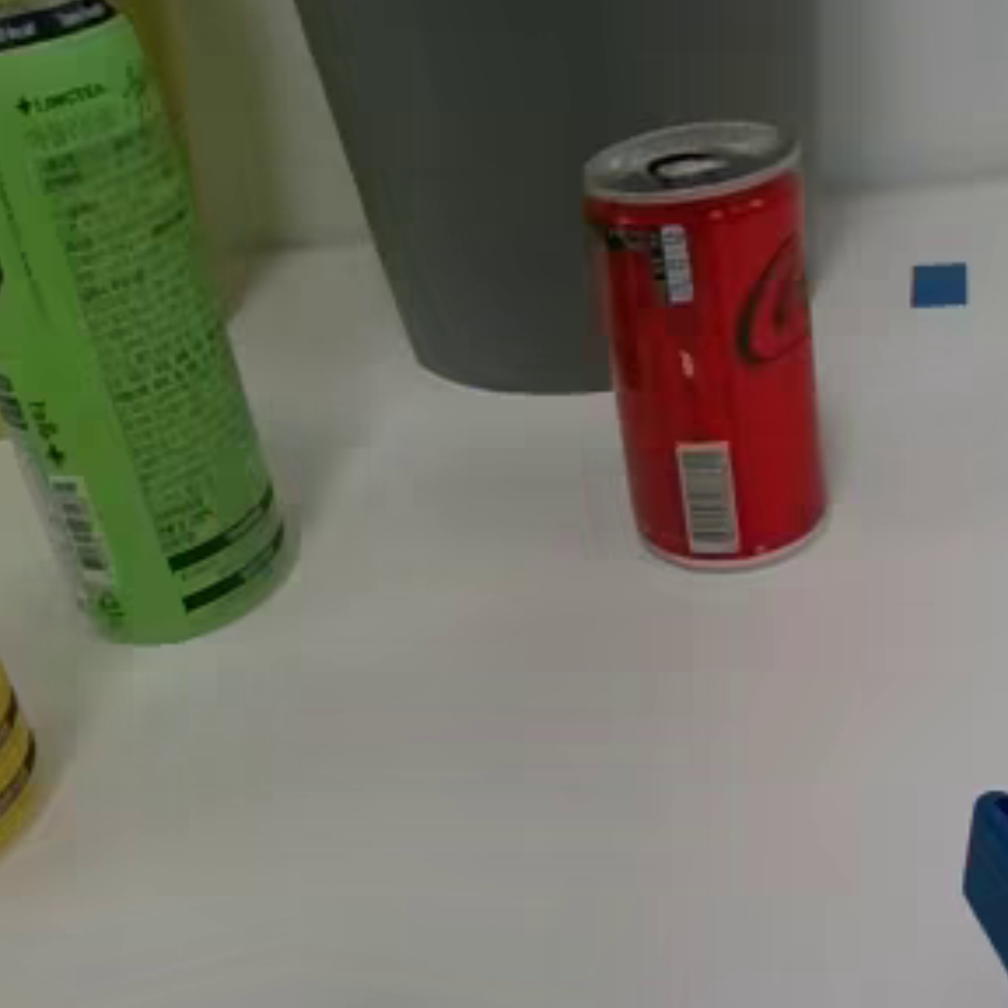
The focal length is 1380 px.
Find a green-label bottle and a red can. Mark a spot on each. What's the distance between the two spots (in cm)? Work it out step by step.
Green-label bottle: pixel (57, 187), depth ≈ 31.8 cm
Red can: pixel (698, 257), depth ≈ 31.5 cm
Offset in the image plane ≈ 14.9 cm
Depth offset = 31.8 − 31.5 = 0.3 cm
Distance = √(offset in the image plane² + depth offset²) = √(14.9² + 0.3²) = 14.9 cm
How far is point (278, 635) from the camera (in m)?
0.371
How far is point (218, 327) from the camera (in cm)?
36.4
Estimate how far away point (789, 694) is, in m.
0.310
